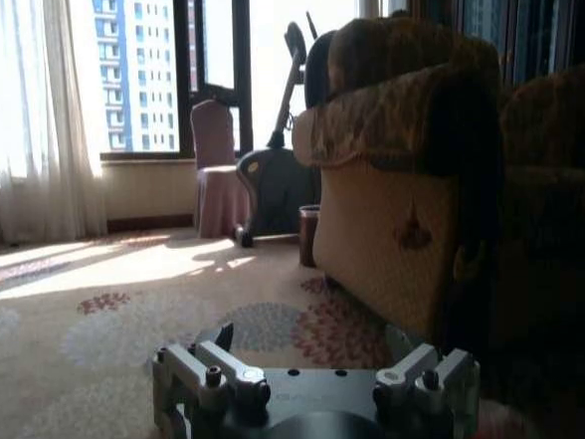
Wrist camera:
How far into the scene is point (84,297), counting from the camera? (Unit: m) ~1.55 m
Tell me the distance from the camera to point (503,168). (Unit: m) ~0.91 m
How much distance lies between point (84,297) and point (224,62), point to point? (Unit: m) ~2.24 m
